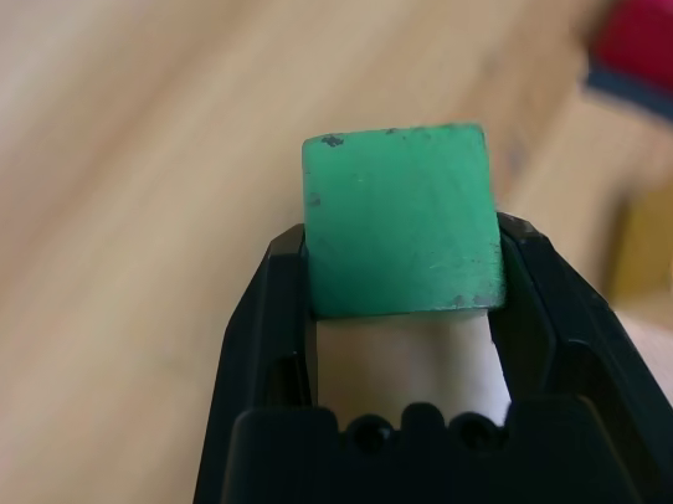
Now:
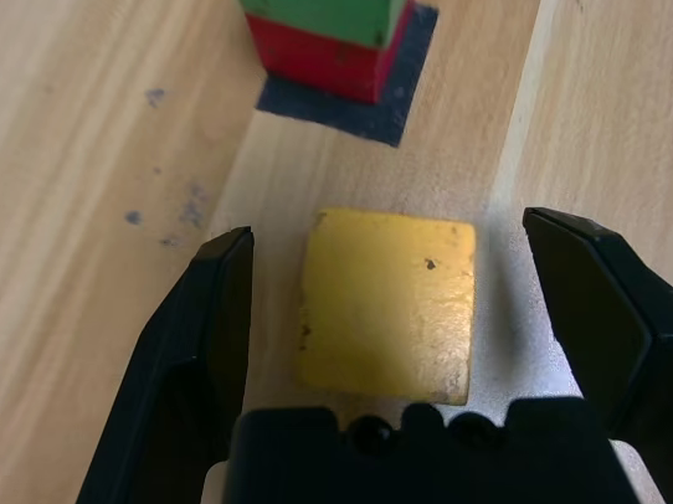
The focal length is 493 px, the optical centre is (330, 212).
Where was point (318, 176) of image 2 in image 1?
[629, 151]
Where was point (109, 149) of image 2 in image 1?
[448, 98]
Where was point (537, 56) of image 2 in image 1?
out of view
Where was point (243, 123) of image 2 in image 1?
[565, 98]
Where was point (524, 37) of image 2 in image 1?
out of view
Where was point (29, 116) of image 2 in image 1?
[382, 62]
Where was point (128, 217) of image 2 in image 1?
hidden
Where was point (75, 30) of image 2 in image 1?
[425, 5]
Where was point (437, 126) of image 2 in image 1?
out of view
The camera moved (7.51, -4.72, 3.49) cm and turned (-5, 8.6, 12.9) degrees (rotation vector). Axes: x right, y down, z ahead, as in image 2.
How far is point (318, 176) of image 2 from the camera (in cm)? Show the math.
Match in image 1: (629, 151)
Lens distortion: small
With the camera's turn undone = (629, 151) rotated by (5, -8.6, -12.9) degrees = (517, 59)
Disparity in x = 517 - 318 = 199 px
Pixels from centre = 517 - 330 = 187 px
Depth = (focal length * move right - pixels from centre * move ahead) / disparity = (493 * 7.51 - 187 * 3.49) / 199 = (3702.43 - 652.63) / 199 = 3049.8 / 199 = 15.3 cm
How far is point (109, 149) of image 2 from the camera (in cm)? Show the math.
Match in image 1: (448, 98)
Lens distortion: small
With the camera's turn undone = (448, 98) rotated by (5, -8.6, -12.9) degrees = (341, 39)
Disparity in x = 341 - 109 = 232 px
Pixels from centre = 341 - 330 = 11 px
Depth = (focal length * move right - pixels from centre * move ahead) / disparity = (493 * 7.51 - 11 * 3.49) / 232 = (3702.43 - 38.39) / 232 = 3664.04 / 232 = 15.8 cm
